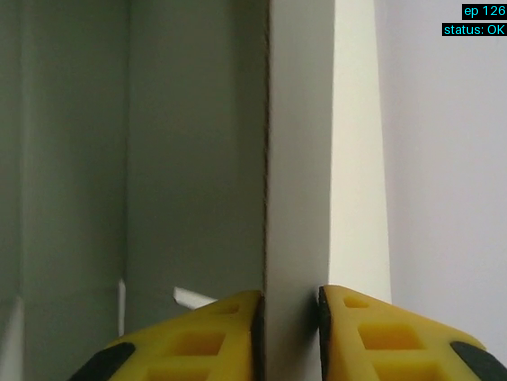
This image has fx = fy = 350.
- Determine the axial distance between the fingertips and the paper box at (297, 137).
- 5 mm in the pointing direction.
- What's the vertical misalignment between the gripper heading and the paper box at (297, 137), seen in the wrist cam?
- It's 46 mm up.
